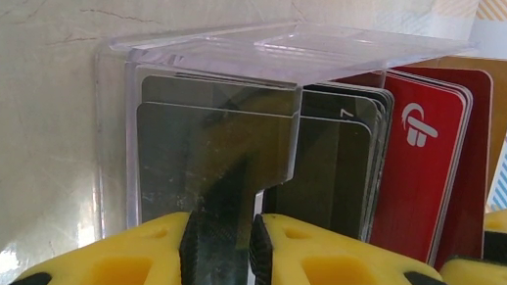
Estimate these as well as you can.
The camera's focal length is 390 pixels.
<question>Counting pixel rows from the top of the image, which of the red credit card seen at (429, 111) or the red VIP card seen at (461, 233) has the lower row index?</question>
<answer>The red credit card</answer>
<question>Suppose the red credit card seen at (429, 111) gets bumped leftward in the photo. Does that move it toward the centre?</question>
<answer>Yes</answer>
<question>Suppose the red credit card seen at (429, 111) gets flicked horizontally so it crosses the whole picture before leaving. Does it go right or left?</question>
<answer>Left</answer>
